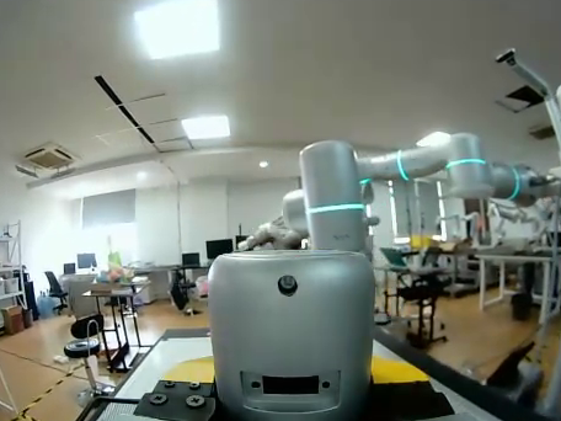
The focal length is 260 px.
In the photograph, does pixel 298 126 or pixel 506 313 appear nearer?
pixel 506 313

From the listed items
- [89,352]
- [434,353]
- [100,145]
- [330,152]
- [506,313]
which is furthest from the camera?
[100,145]

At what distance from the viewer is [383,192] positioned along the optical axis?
15.725 ft

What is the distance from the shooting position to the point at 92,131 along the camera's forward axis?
2641mm

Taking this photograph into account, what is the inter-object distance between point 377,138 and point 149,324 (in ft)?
14.71

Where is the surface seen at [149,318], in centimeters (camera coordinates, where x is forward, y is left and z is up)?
(349.8, 211.3, -161.9)

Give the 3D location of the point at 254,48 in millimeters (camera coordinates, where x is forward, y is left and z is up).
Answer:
(1911, 245, 1391)

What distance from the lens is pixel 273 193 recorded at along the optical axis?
4.97 meters

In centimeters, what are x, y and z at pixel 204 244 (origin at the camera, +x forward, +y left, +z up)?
(461.6, 139.1, -59.3)

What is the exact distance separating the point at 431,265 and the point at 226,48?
2705mm

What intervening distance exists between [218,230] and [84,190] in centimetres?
316.9

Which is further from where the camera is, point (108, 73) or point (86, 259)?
point (86, 259)

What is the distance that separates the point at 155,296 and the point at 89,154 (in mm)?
2934

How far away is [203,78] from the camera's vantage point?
2236mm

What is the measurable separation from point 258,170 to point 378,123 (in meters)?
2.42

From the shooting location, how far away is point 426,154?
0.67 meters

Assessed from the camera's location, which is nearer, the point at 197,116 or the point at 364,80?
the point at 364,80

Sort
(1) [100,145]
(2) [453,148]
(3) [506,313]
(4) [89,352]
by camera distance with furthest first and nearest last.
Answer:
1. (1) [100,145]
2. (3) [506,313]
3. (4) [89,352]
4. (2) [453,148]

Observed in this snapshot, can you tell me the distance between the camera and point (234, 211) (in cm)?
480.6

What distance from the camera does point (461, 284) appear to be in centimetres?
340.2

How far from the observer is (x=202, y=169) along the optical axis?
4.64m

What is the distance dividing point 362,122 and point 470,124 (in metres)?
1.70

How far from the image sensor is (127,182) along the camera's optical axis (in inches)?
179.06
